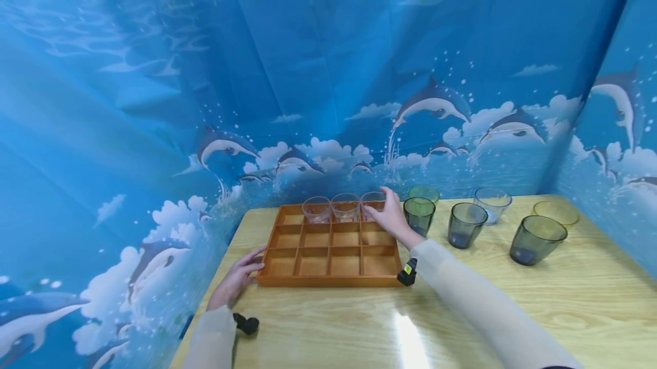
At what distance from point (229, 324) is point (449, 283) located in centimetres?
41.2

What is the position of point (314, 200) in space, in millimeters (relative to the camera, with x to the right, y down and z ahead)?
(-46, 51, 741)

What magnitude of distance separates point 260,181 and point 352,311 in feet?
1.62

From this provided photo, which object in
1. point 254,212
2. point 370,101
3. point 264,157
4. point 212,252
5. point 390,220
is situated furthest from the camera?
point 254,212

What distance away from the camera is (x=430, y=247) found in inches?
17.57

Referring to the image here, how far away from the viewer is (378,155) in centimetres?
68.6

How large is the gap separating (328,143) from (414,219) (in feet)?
1.03

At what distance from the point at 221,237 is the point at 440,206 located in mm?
674

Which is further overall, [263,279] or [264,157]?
[264,157]

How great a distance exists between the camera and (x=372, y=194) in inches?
29.69

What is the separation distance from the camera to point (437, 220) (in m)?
0.71

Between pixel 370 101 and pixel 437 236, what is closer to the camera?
pixel 370 101

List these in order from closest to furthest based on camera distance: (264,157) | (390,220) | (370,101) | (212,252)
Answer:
(390,220), (370,101), (212,252), (264,157)

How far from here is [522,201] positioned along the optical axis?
73.0 centimetres

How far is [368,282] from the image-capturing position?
22.52 inches

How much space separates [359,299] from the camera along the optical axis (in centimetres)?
55.3

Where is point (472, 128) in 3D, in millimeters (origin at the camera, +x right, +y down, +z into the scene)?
(377, -165, 639)

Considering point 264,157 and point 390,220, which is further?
point 264,157

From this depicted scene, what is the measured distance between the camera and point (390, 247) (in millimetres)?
618

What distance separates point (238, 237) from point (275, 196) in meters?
0.18

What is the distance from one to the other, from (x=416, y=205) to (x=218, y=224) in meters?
0.58

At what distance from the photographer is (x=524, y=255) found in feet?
1.82

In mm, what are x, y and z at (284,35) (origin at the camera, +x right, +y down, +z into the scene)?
(-95, -357, 526)
